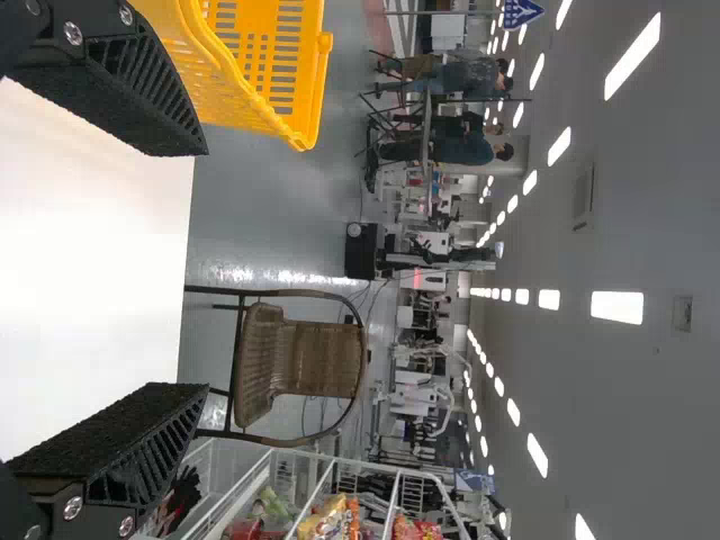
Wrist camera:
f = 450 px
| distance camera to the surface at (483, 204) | 875.7 cm |
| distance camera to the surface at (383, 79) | 563.6 cm |
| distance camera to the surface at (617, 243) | 431.7 cm |
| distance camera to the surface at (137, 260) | 51.6 cm |
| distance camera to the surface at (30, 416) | 39.4 cm |
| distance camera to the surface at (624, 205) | 420.7 cm |
